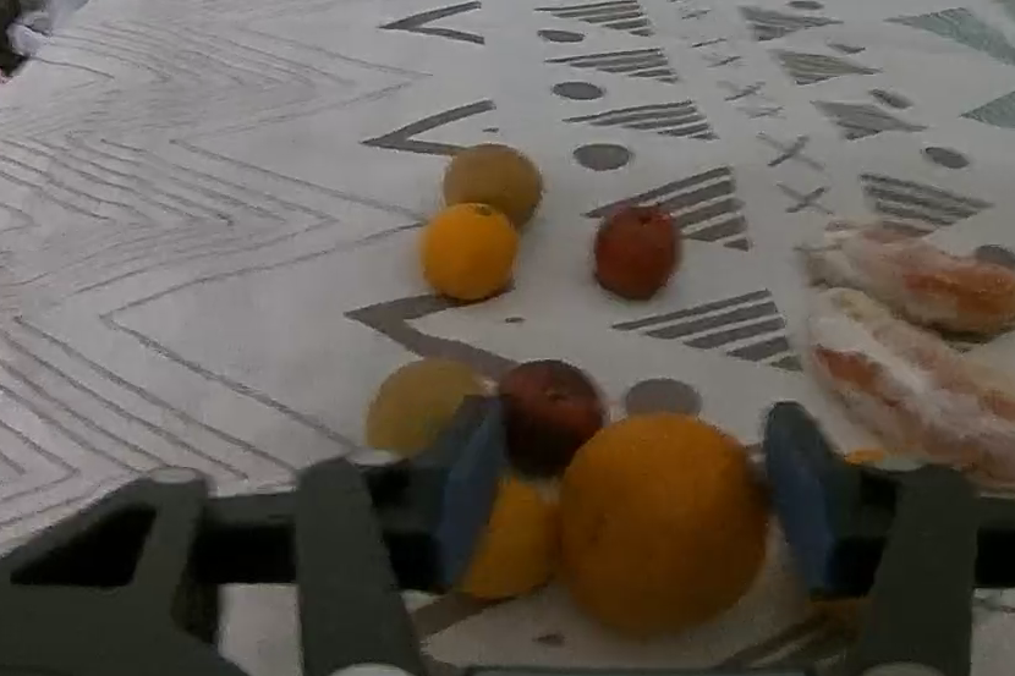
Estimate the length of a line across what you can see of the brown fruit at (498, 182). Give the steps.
Physical size: about 2.7 cm
Opposite edges: (446, 166), (540, 196)
Size in pixels = sqrt((540 - 446)^2 + (196 - 166)^2) = 99 px
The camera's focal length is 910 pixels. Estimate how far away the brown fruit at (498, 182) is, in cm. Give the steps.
Distance = focal length * physical size / size in pixels = 910 * 2.7 / 99 = 24.8 cm
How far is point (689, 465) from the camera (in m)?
0.144
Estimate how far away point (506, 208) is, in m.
0.247
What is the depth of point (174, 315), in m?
0.205
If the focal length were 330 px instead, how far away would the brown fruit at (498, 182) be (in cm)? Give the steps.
Distance = focal length * physical size / size in pixels = 330 * 2.7 / 99 = 9.0 cm
